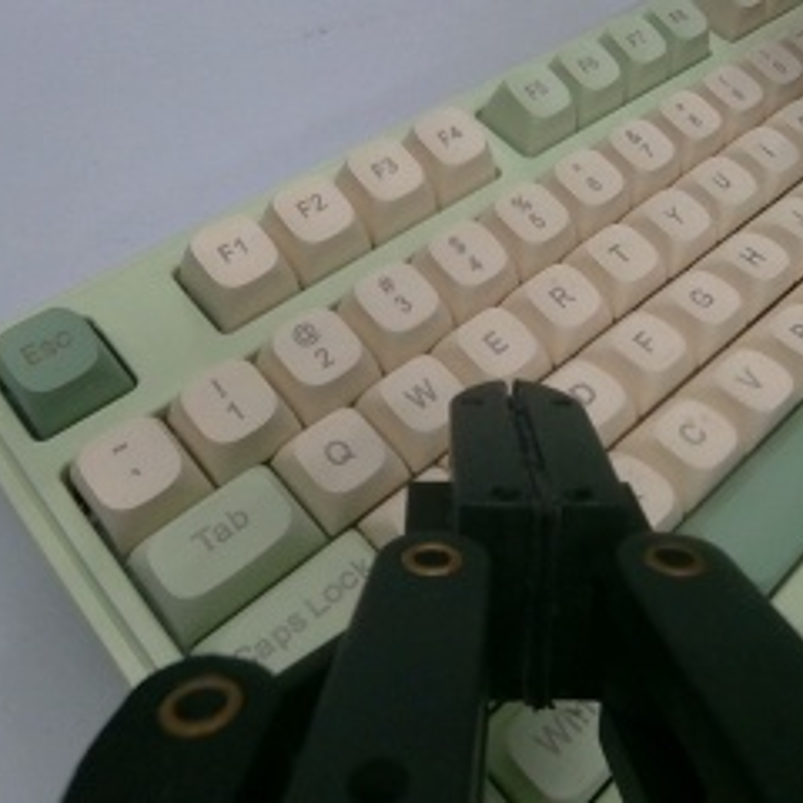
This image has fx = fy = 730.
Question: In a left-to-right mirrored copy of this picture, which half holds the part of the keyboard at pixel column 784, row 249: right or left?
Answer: Left

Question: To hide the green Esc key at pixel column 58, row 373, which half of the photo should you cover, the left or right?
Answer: Left

